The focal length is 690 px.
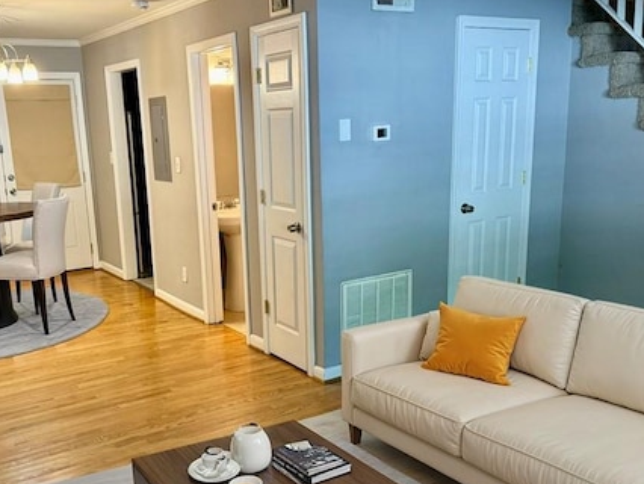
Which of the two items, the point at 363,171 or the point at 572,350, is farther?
the point at 363,171

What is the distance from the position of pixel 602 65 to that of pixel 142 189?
14.1 ft

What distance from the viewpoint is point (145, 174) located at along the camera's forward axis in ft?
20.5

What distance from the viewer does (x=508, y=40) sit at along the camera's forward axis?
15.5ft

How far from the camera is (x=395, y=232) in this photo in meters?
4.34

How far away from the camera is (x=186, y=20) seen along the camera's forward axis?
4.94 metres

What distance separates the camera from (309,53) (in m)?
3.87

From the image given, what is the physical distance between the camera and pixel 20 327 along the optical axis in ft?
17.0

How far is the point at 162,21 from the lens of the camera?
5249mm

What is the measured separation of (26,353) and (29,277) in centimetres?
64

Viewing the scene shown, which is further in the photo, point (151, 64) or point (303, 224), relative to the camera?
point (151, 64)

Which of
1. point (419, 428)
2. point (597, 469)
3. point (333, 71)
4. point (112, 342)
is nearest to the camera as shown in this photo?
point (597, 469)

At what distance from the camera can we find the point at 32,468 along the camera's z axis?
120 inches

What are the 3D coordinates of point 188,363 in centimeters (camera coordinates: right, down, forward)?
(-88, 80, 445)

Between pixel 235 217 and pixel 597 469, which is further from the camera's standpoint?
pixel 235 217

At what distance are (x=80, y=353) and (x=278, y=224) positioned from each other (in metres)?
1.70

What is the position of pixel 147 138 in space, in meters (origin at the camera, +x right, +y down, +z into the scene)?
(-1.49, -0.89, 5.81)

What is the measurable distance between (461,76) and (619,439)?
8.94 ft

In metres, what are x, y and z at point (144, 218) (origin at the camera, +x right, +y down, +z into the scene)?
(-1.84, -0.24, 6.97)

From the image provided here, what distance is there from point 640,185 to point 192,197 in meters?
3.17

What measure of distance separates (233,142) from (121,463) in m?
3.71

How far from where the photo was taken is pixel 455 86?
14.6 feet

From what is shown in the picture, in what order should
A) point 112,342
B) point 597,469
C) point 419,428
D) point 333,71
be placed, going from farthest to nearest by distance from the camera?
1. point 112,342
2. point 333,71
3. point 419,428
4. point 597,469
